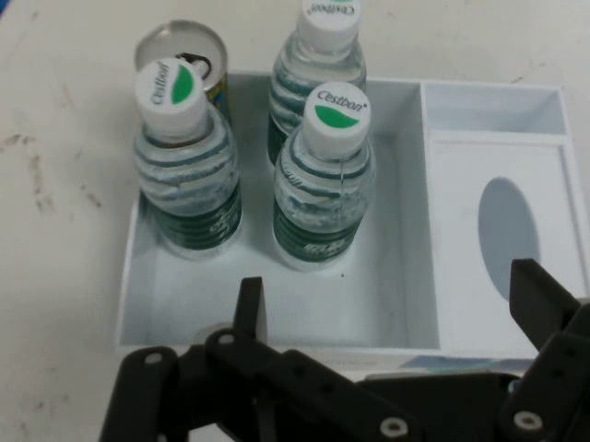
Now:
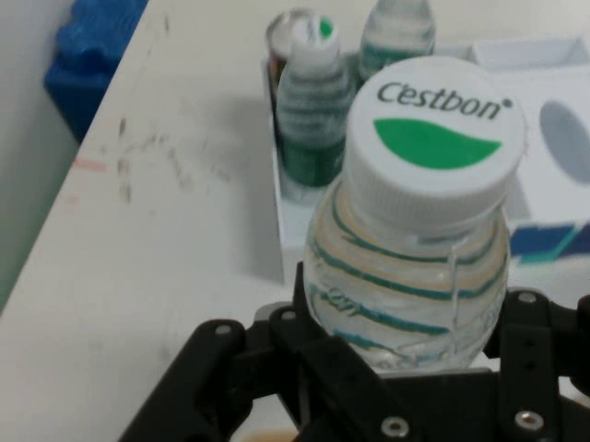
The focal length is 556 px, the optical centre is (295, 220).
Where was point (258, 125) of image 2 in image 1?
hidden
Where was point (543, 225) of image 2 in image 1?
[452, 357]
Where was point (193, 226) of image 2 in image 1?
[42, 266]
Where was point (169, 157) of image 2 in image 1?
[30, 165]
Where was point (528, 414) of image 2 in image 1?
on the gripper
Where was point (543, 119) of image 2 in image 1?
[484, 199]
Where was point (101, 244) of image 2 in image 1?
out of view
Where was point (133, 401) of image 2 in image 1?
out of view
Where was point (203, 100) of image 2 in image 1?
[88, 92]
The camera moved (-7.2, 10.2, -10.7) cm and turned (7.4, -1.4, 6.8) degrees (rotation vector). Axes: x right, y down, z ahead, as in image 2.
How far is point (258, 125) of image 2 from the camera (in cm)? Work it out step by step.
In image 1: hidden, so can't triangulate
Depth by eye ~ 57.6 cm
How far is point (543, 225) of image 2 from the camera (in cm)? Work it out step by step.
In image 1: (452, 357)
Lens distortion: small
Without the rotation = (452, 357) rotated by (-7.4, 1.4, -6.8) degrees = (494, 416)
Parallax in y = 416 - 225 = 191 px
Pixels from centre = 416 - 220 = 196 px
Depth = (focal length * move down - pixels from centre * move ahead) / parallax = (556 * 10.2 - 196 * (-10.7)) / 191 = (5671.2 - (-2097.2)) / 191 = 7768.4 / 191 = 40.7 cm
